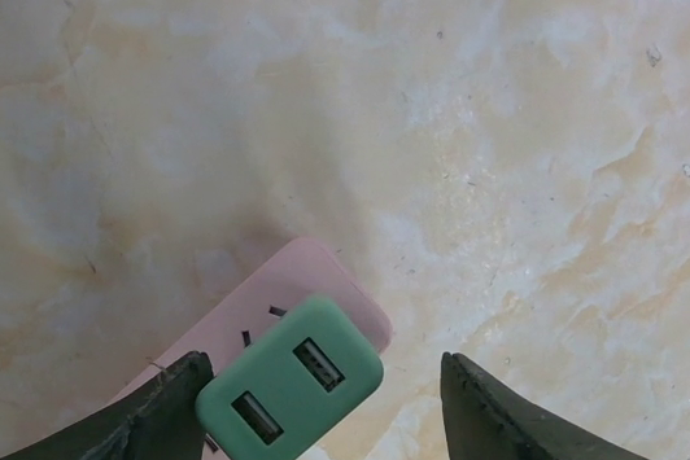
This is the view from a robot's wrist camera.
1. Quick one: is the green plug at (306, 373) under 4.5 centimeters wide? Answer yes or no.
Yes.
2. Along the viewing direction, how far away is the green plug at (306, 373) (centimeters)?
The depth of the green plug at (306, 373) is 12.9 centimeters.
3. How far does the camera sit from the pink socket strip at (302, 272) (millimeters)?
The distance from the camera to the pink socket strip at (302, 272) is 167 millimeters.
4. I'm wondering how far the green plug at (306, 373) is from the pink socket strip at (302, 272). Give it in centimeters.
The actual distance between the pink socket strip at (302, 272) and the green plug at (306, 373) is close to 4.6 centimeters.
